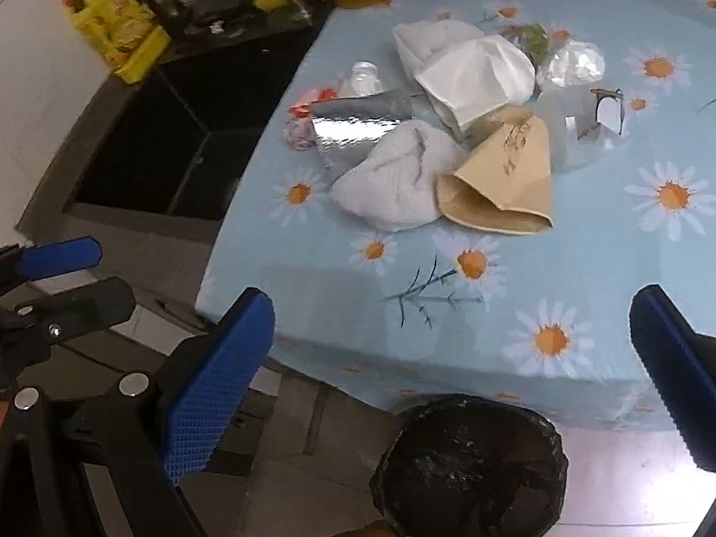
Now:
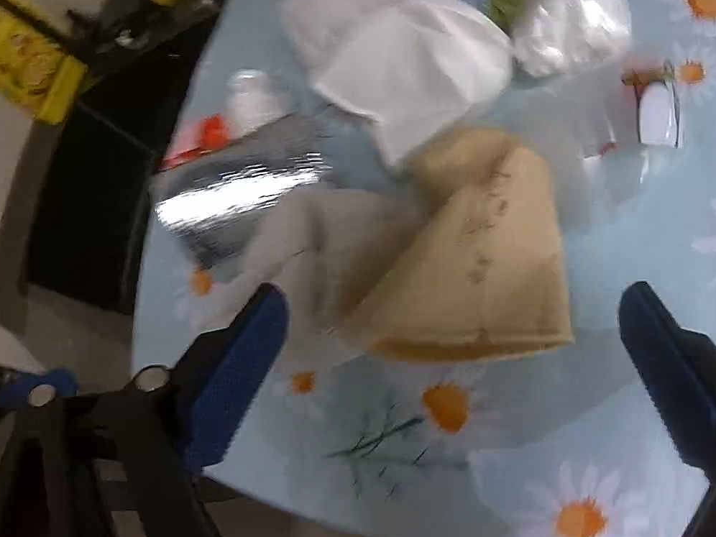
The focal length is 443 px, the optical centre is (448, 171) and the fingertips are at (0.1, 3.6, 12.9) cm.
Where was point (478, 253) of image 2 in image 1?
[509, 159]
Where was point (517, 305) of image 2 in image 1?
[526, 194]
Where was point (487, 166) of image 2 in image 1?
[519, 119]
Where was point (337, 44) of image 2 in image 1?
[432, 56]
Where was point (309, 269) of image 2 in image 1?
[412, 163]
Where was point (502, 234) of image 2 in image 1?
[522, 155]
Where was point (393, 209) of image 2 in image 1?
[458, 149]
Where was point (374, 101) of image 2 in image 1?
[449, 94]
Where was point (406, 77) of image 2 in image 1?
[473, 82]
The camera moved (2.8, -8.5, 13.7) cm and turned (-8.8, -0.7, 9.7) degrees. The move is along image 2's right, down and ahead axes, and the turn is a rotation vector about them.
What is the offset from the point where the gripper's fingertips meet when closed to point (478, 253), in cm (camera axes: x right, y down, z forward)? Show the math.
Same point in image 1: (509, 159)
Lens distortion: small
Without the rotation = (509, 159) rotated by (8.8, 0.7, -9.7) degrees = (507, 79)
Parallax in y = 79 - 253 = -174 px
Pixels from centre = 79 - 171 = -92 px
Depth = (focal length * move down - pixels from centre * move ahead) / parallax = (443 * (-8.5) - (-92) * 13.7) / (-174) = (-3765.5 - (-1260.4)) / (-174) = -2505.1 / (-174) = 14.4 cm
Right of the camera = (x - centre x) * depth / focal length = (478 - 448) * 14.4 / 443 = 1.0 cm
Down from the camera = (y - centre y) * depth / focal length = (253 - 171) * 14.4 / 443 = 2.7 cm
From the fingertips = (right, down, depth) - fingertips = (1.0, 2.7, 14.4) - (0.1, 3.6, 12.9) = (0.9, -0.9, 1.5) cm
Between the fingers? no
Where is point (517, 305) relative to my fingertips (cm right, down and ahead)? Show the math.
Same point in image 1: (526, 194)
Lens distortion: small
Without the rotation = (526, 194) rotated by (8.8, 0.7, -9.7) degrees = (529, 112)
Parallax in y = 112 - 305 = -193 px
Pixels from centre = 112 - 171 = -59 px
Depth = (focal length * move down - pixels from centre * move ahead) / parallax = (443 * (-8.5) - (-59) * 13.7) / (-193) = (-3765.5 - (-808.3)) / (-193) = -2957.2 / (-193) = 15.3 cm
Right of the camera ≈ 2.5 cm
Down from the camera ≈ 4.8 cm
From the fingertips = (right, down, depth) - fingertips = (2.5, 4.8, 15.3) - (0.1, 3.6, 12.9) = (2.4, 1.2, 2.4) cm
Between the fingers? no
